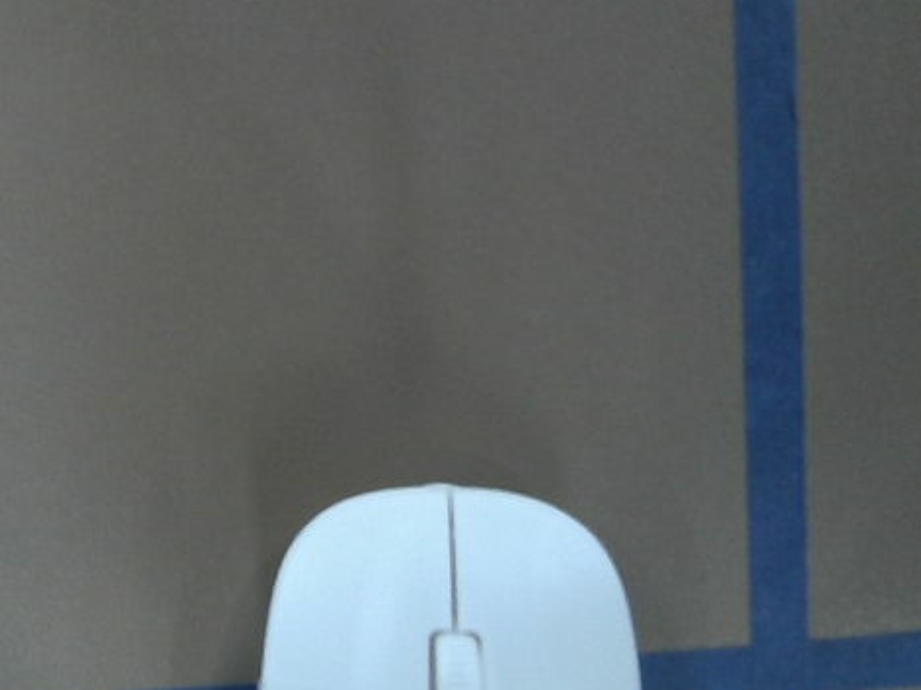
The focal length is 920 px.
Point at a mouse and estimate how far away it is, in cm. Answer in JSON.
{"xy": [450, 669], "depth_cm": 13.0}
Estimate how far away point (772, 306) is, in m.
0.16
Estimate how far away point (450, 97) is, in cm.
15.2
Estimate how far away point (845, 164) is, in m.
0.15
